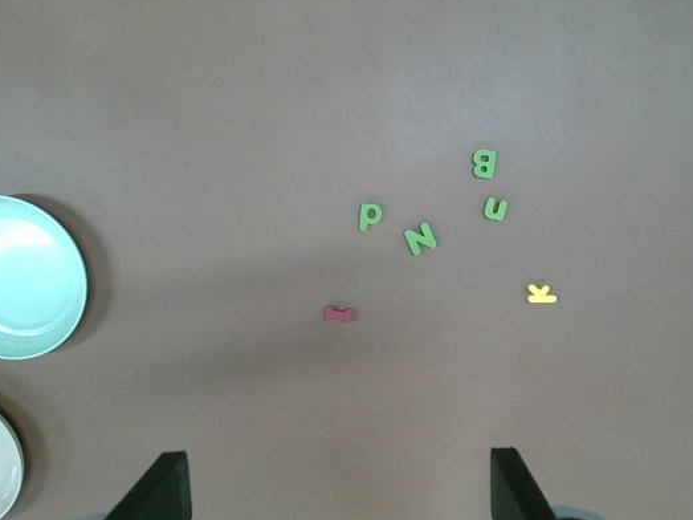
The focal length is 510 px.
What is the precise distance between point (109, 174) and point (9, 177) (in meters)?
0.117

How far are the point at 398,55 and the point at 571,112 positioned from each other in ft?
0.639

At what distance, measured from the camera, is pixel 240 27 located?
560 millimetres

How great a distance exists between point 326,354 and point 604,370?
0.325 m

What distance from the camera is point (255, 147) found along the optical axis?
573mm

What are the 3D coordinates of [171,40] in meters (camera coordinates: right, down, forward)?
(-0.189, -0.238, 0.569)

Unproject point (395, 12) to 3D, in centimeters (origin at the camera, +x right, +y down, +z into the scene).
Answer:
(5.2, -26.2, 54.4)

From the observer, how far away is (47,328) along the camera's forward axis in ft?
2.007

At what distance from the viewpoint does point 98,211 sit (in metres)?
0.599

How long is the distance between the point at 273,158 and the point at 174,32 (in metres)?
0.172

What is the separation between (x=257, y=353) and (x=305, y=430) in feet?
0.368

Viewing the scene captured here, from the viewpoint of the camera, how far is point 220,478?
0.642 meters

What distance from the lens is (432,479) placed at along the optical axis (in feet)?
2.037

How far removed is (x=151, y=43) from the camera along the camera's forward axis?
1.875 feet

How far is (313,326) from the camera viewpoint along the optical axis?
60.0 cm

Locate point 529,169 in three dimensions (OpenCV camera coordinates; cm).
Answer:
(19.8, -9.8, 54.6)

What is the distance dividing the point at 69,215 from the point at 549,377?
583mm

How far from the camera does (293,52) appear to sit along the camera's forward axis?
0.557 metres
